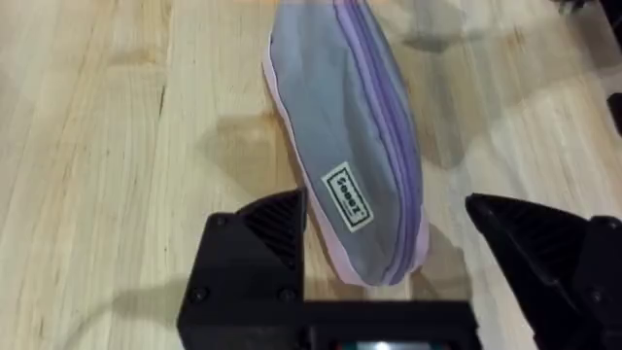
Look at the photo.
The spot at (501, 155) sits 0.307 m from the camera.
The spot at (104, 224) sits 0.246 m from the camera.
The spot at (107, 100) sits 0.280 m from the camera.
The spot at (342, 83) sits 0.211 m from the camera.
